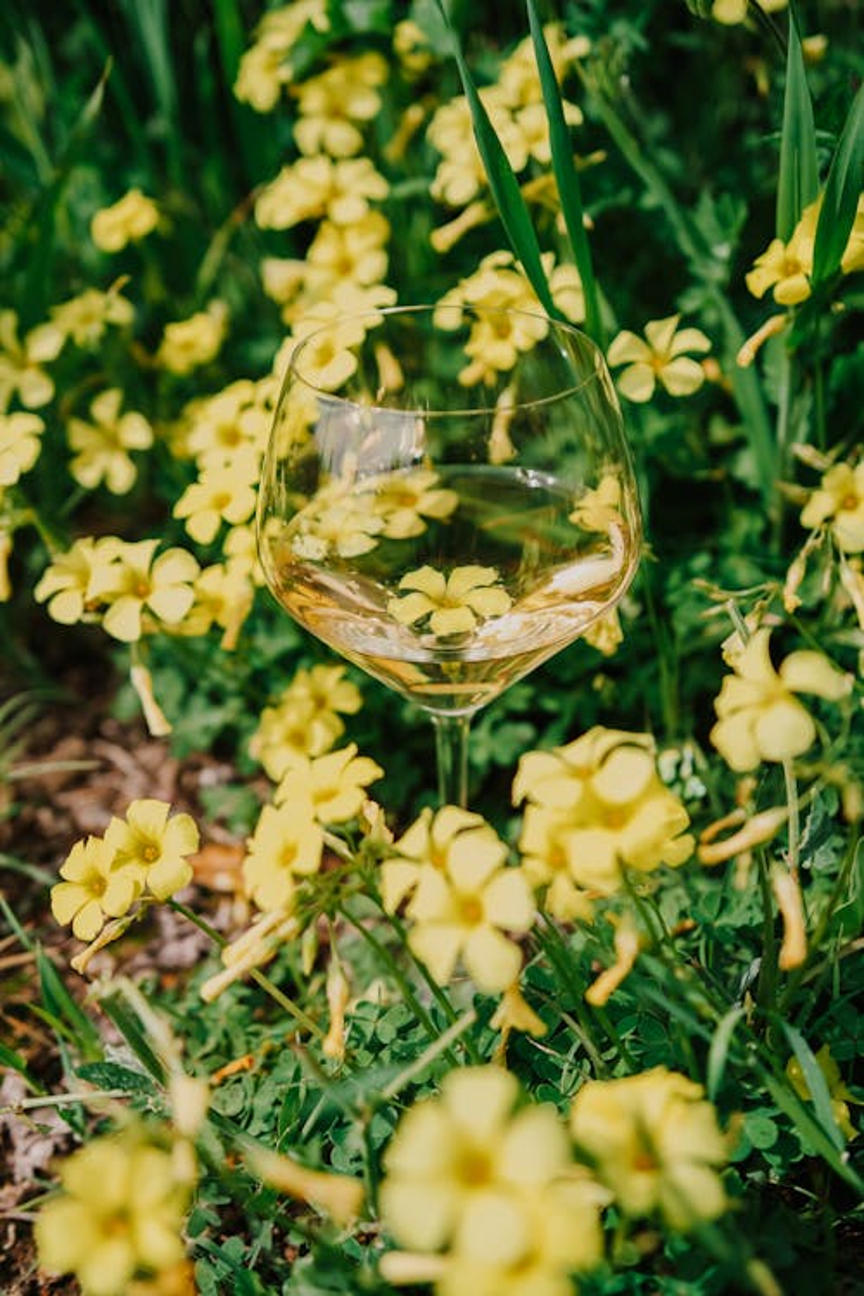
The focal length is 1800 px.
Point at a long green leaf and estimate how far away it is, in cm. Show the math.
Location: (795, 142)
Opposite edges: (785, 242), (794, 16)
Size in pixels = √((794 - 785)² + (242 - 16)²) = 226 px
Physical size ≈ 6.8 cm
Distance = focal length · physical size / size in pixels = 1800 · 6.8 / 226 = 54.2 cm
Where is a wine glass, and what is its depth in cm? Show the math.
Location: (448, 503)
Opposite edges: (441, 303), (458, 804)
Size in pixels = √((458 - 441)² + (804 - 303)²) = 501 px
Physical size ≈ 14.3 cm
Distance = focal length · physical size / size in pixels = 1800 · 14.3 / 501 = 51.4 cm
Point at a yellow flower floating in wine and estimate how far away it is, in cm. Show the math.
Location: (450, 598)
Opposite edges: (387, 603), (508, 595)
Size in pixels = √((508 - 387)² + (603 - 595)²) = 121 px
Physical size ≈ 3.4 cm
Distance = focal length · physical size / size in pixels = 1800 · 3.4 / 121 = 50.6 cm
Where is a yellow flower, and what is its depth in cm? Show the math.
Location: (489, 1182)
Opposite edges: (406, 1115), (591, 1264)
Size in pixels = √((591 - 406)² + (1264 - 1115)²) = 238 px
Physical size ≈ 4.6 cm
Distance = focal length · physical size / size in pixels = 1800 · 4.6 / 238 = 34.8 cm
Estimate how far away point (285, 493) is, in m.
0.503
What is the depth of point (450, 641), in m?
0.494
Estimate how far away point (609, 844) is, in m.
0.383
